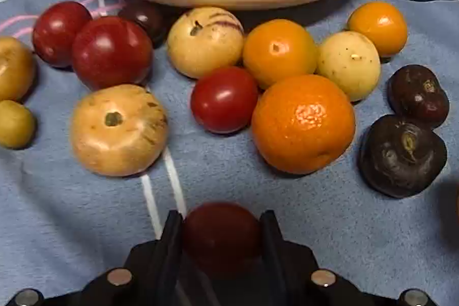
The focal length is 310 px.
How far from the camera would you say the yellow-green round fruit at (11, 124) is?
Close to 13.6 cm.

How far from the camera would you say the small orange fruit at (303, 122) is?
Close to 11.9 cm.

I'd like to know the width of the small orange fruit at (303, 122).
Best guess: 4.4 cm.

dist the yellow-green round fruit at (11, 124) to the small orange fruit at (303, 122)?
About 14.1 cm.

